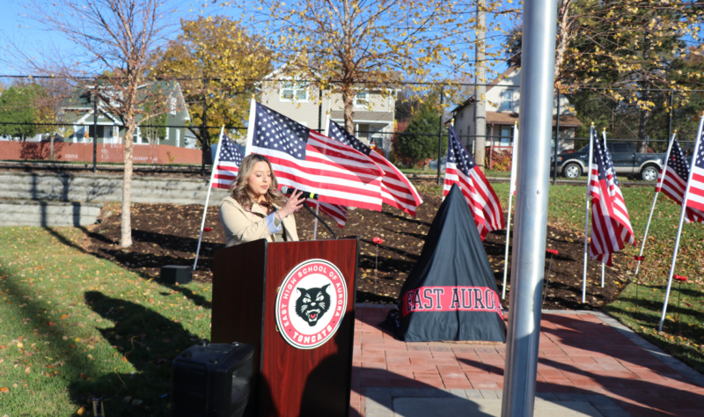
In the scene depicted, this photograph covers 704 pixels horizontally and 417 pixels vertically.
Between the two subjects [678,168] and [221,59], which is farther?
[221,59]

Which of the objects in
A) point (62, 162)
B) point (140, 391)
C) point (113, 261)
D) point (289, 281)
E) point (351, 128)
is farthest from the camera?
point (62, 162)

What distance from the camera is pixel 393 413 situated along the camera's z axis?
3623 millimetres

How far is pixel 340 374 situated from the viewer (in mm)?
3045

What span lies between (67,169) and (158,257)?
728cm

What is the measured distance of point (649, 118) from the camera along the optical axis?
2512 cm

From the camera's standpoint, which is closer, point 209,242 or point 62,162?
point 209,242

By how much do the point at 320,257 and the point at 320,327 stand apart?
1.39 feet

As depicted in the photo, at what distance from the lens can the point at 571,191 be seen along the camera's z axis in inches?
533

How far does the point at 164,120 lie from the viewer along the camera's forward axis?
83.7 ft

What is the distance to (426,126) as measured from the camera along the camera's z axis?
107 ft

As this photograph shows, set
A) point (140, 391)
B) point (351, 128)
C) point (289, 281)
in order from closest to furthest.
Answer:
1. point (289, 281)
2. point (140, 391)
3. point (351, 128)

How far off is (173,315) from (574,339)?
182 inches

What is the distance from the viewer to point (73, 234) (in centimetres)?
1095

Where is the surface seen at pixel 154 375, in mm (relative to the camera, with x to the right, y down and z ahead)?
(-1639, 1383, 4074)

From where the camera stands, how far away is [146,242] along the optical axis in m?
10.1

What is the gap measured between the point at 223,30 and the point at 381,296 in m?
8.49

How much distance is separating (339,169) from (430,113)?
30.6 metres

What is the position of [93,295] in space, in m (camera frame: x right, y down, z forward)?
(-3.40, 1.14, 6.46)

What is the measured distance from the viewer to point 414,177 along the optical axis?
14469 millimetres

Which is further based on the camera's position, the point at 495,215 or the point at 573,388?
the point at 495,215

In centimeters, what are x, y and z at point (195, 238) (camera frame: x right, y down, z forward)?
(-330, 64, 1038)

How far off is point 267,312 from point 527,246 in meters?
1.48
